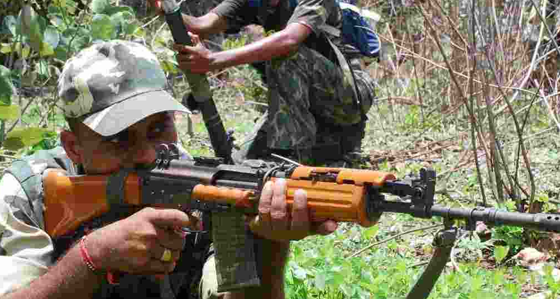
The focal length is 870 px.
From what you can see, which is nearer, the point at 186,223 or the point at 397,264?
the point at 186,223

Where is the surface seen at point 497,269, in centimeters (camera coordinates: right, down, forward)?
(86, 47, 340)

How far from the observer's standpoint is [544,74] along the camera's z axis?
406cm

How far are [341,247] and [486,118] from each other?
164cm

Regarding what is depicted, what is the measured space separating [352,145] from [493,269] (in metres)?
2.48

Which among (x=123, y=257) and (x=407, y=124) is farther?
(x=407, y=124)

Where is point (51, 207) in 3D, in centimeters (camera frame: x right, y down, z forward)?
(-64, 16, 246)

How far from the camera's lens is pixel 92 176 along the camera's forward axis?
2.39 metres

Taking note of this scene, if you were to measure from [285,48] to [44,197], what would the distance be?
3021 millimetres

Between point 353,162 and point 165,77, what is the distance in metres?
3.09

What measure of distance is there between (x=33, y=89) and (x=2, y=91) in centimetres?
87

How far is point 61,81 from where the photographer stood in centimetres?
252

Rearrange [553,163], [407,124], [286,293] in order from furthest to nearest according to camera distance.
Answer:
[407,124], [553,163], [286,293]

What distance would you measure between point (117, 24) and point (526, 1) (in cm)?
244

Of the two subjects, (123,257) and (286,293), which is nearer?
(123,257)

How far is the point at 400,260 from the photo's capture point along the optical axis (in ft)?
11.2

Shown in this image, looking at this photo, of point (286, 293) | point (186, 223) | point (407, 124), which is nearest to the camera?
point (186, 223)

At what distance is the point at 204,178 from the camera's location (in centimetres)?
222

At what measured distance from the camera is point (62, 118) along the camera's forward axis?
6.64m

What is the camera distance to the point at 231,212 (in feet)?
7.03

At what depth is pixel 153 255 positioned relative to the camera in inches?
85.3

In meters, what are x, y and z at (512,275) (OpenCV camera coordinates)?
(0.90, 0.49, 3.34)

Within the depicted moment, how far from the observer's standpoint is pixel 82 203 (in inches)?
94.5
